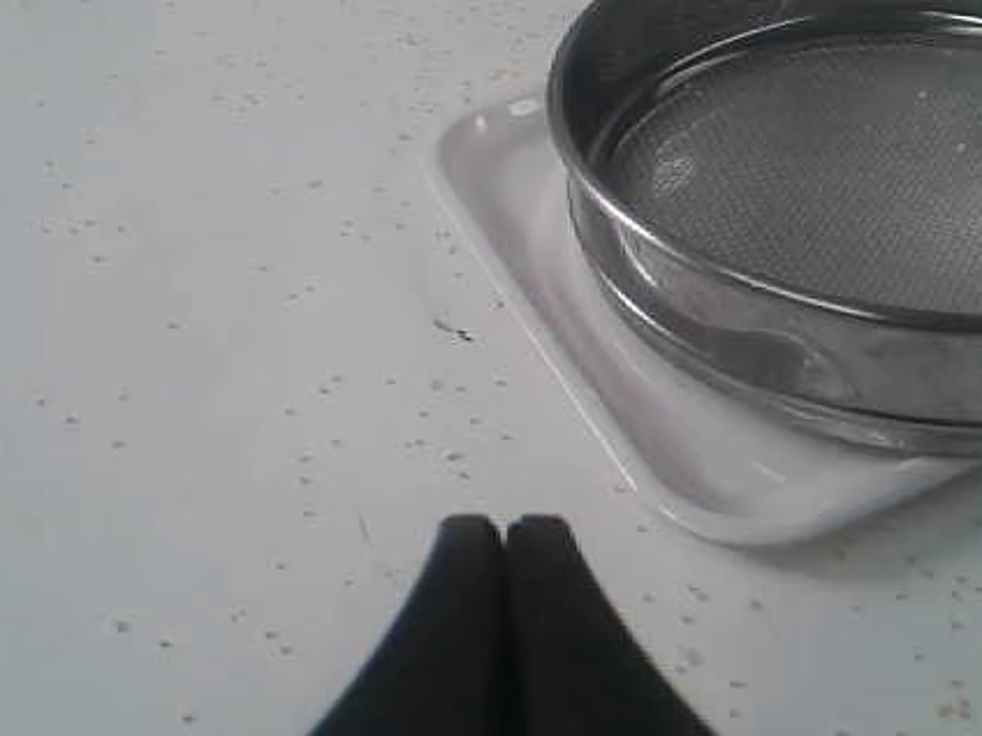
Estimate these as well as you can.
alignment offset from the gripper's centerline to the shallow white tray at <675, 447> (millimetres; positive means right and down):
[47, 67]
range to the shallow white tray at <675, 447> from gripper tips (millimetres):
178
